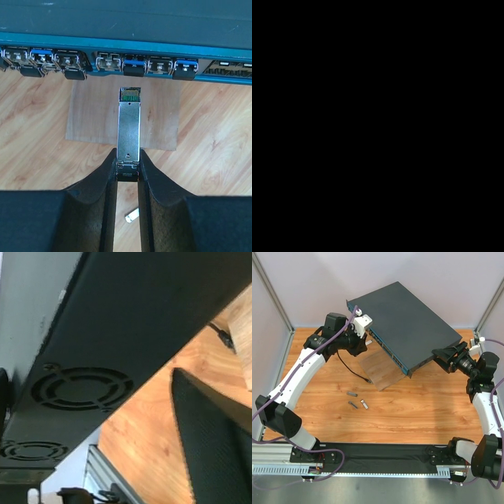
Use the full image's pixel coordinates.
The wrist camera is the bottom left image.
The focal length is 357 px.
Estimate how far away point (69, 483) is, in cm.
98.3
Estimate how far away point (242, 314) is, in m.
0.460
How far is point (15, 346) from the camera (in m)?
0.154
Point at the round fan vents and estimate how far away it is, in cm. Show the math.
Pixel: (80, 386)
Opposite edges: (34, 385), (130, 392)
Apparent size = sqrt((130 - 34)**2 + (392 - 385)**2) = 96 px
True size ~ 3.7 cm
Distance from the camera = focal length * true size / apparent size = 357 * 3.7 / 96 = 13.8 cm
